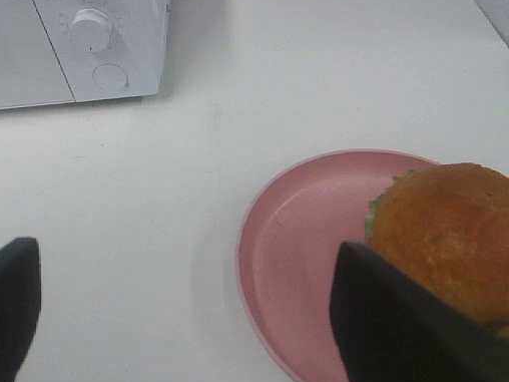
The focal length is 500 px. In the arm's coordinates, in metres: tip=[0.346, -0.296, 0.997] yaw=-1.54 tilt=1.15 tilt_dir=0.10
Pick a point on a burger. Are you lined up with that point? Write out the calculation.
Burger: at (449, 224)
Spot straight below the gripper: below the image
Error right in the image ≈ 0.118 m
Error up in the image ≈ 0.085 m
Image right, in the arm's axes = (cos(yaw), sin(yaw)) = (cos(-1.54), sin(-1.54)) = (0.031, -1.000)
Image up, in the arm's axes = (-sin(yaw), cos(yaw)) = (1.000, 0.031)
Move = error right * image right + error up * image up = 0.118 * (0.031, -1.000) + 0.085 * (1.000, 0.031) = (0.089, -0.115) m
Goal = tip + move = (0.346, -0.296) + (0.089, -0.115) = (0.435, -0.411) m
Length of the move = sqrt(0.089^2 + (-0.115)^2) = 0.145 m
Lined up (within 0.02 m)? 0.145 >= 0.02, so no
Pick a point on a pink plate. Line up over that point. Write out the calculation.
Pink plate: at (299, 255)
Spot straight below the gripper: below the image
Error right in the image ≈ 0.055 m
Error up in the image ≈ 0.144 m
Image right, in the arm's axes = (cos(yaw), sin(yaw)) = (cos(-1.54), sin(-1.54)) = (0.031, -1.000)
Image up, in the arm's axes = (-sin(yaw), cos(yaw)) = (1.000, 0.031)
Move = error right * image right + error up * image up = 0.055 * (0.031, -1.000) + 0.144 * (1.000, 0.031) = (0.146, -0.051) m
Goal = tip + move = (0.346, -0.296) + (0.146, -0.051) = (0.492, -0.347) m
Length of the move = sqrt(0.146^2 + (-0.051)^2) = 0.155 m
Lined up already (within 0.02 m)? 0.155 >= 0.02, so no
